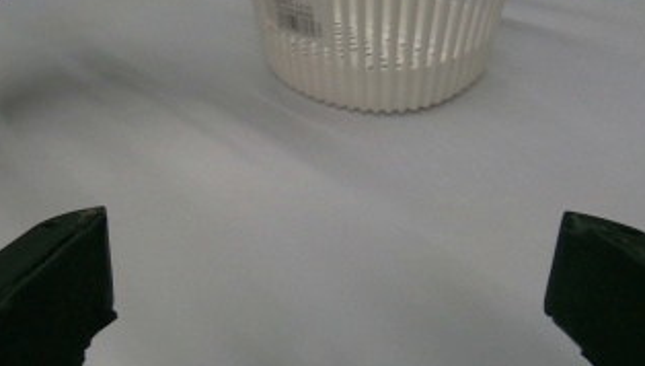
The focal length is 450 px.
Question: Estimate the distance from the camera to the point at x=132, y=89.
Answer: ~30.3 cm

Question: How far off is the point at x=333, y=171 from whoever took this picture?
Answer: ~23.3 cm

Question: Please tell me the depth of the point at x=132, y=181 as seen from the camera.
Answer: ~23.9 cm

